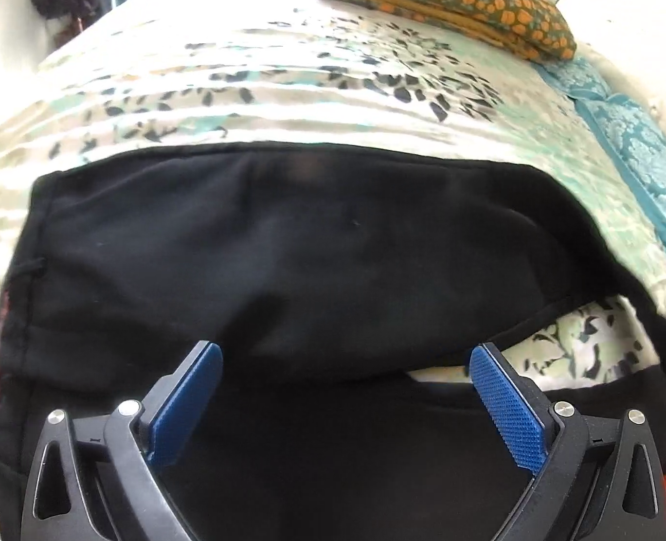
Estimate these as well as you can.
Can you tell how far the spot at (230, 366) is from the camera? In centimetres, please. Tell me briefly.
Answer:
In this image, the depth of the spot at (230, 366) is roughly 13.2 centimeters.
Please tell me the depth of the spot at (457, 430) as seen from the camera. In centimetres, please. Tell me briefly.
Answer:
The spot at (457, 430) has a depth from the camera of 14.2 centimeters.
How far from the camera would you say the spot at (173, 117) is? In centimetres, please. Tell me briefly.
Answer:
The distance between the lens and the spot at (173, 117) is 25.0 centimeters.
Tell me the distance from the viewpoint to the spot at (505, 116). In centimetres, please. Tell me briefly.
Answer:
Seen from the camera, the spot at (505, 116) lies at a depth of 41.7 centimeters.
